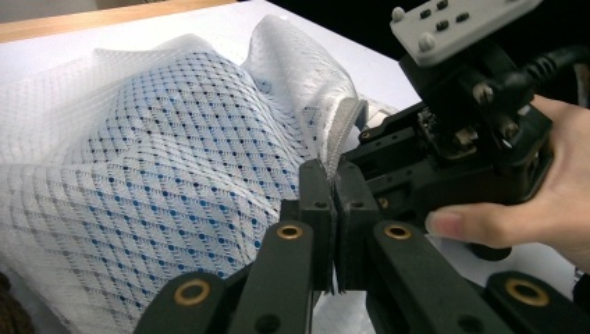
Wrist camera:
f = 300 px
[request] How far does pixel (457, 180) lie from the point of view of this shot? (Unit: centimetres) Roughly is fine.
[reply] approx. 13 centimetres
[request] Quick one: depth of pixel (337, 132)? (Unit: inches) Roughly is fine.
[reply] approx. 5 inches
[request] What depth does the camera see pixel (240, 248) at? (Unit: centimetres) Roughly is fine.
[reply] approx. 12 centimetres
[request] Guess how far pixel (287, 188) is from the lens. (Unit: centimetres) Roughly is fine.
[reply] approx. 13 centimetres
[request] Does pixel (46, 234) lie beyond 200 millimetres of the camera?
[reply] no
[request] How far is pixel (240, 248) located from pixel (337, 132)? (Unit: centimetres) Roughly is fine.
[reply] approx. 6 centimetres
